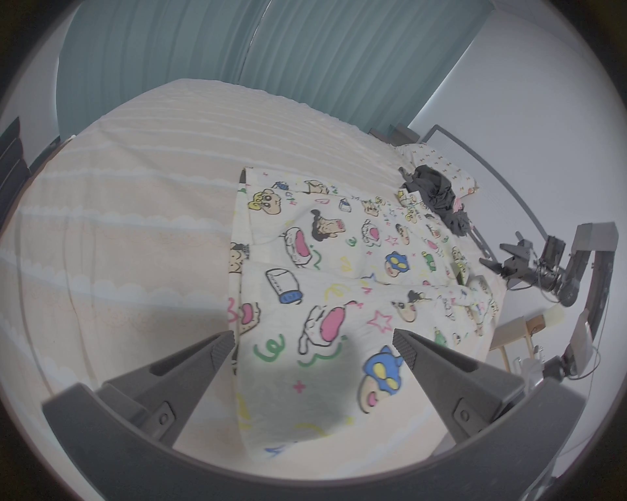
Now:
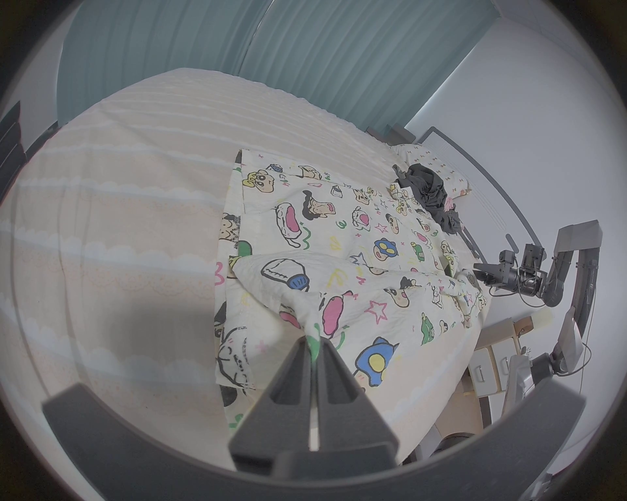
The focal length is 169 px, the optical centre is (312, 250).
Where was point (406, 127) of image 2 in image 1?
[409, 126]
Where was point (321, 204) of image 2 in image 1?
[330, 222]
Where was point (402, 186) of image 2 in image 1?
[410, 191]
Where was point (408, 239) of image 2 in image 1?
[419, 249]
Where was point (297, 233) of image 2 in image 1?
[308, 257]
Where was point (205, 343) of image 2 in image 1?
[224, 379]
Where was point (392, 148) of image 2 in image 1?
[396, 149]
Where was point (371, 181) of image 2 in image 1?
[378, 188]
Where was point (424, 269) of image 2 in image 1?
[435, 280]
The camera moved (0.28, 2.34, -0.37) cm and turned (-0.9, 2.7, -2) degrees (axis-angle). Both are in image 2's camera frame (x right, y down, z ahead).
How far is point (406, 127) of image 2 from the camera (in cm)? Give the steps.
In image 1: (409, 126)
Lens distortion: too large to triangulate
Depth by eye: about 147.7 cm
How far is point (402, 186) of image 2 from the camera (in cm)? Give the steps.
In image 1: (410, 191)
Lens distortion: too large to triangulate
Depth by eye: about 50.9 cm
